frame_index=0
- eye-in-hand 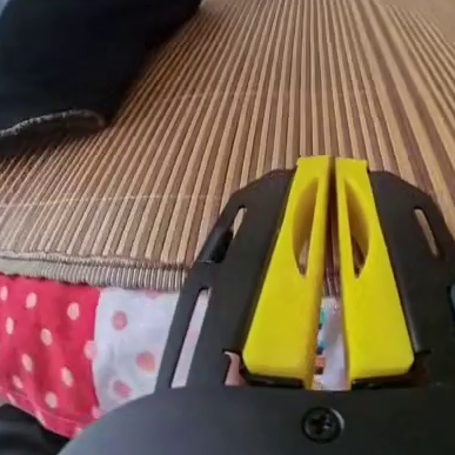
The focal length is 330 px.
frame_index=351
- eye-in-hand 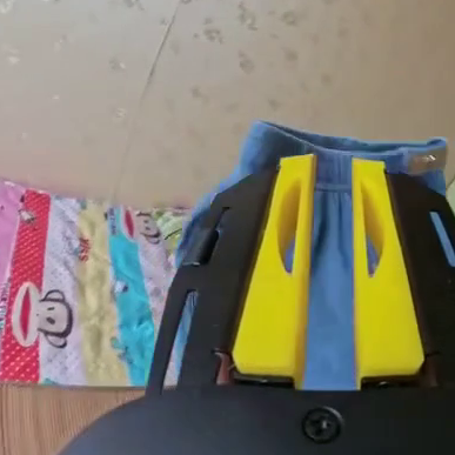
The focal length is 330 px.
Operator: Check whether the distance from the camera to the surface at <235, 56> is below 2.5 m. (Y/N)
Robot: Y
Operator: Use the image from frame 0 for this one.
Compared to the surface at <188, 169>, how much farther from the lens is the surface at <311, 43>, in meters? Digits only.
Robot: 0.071
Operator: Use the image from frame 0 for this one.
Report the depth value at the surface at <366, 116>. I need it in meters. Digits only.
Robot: 0.198
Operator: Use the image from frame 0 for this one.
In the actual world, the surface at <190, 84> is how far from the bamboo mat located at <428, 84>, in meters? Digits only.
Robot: 0.193
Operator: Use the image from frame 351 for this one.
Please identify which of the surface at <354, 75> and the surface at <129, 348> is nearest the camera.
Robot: surface at <129, 348>
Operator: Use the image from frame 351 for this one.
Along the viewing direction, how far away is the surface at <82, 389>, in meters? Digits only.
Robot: 0.773
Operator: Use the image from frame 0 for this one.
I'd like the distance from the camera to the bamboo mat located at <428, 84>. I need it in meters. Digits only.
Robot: 0.203
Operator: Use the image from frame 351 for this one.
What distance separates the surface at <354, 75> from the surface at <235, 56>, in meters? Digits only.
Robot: 0.562
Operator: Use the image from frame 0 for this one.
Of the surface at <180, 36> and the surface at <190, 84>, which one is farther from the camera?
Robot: surface at <180, 36>
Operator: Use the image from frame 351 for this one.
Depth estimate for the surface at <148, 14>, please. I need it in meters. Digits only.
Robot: 1.010
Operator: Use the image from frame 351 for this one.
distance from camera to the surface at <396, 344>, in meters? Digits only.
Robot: 0.064
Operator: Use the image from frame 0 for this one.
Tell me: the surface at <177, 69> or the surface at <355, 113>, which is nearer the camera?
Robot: surface at <355, 113>
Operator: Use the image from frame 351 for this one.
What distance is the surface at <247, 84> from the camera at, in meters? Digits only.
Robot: 1.241
